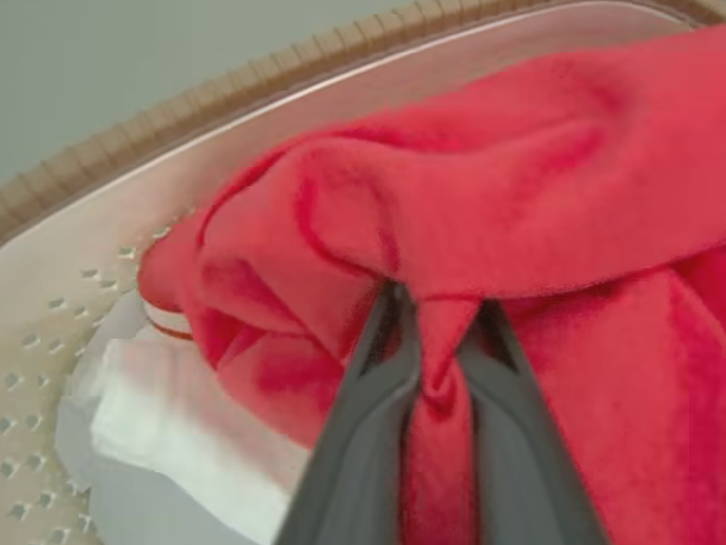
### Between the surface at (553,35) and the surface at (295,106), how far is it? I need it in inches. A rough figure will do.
4

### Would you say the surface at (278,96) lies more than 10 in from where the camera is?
no

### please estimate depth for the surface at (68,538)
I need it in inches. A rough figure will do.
8

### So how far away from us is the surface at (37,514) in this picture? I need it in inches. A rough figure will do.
8

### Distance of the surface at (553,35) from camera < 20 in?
yes

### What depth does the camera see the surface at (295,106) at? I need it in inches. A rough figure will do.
8

